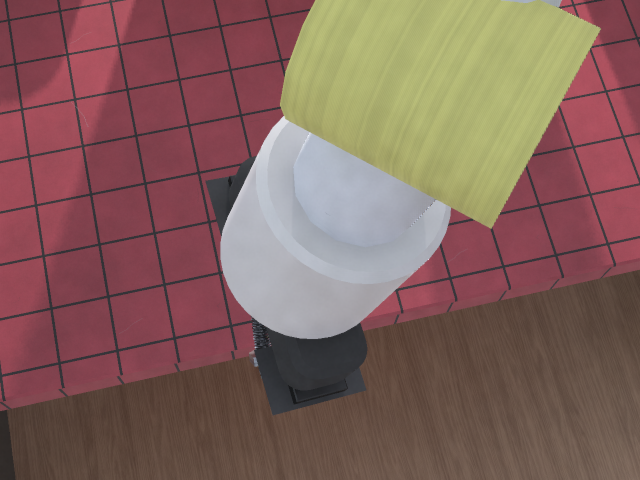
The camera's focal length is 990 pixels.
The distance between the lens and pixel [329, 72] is 24 centimeters.
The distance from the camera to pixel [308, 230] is 31 centimeters.
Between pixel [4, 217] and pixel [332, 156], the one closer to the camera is pixel [332, 156].
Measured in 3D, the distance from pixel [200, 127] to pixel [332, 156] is 50 centimeters.
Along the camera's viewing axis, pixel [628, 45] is 81 centimeters out.
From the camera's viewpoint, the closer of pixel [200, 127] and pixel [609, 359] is pixel [200, 127].
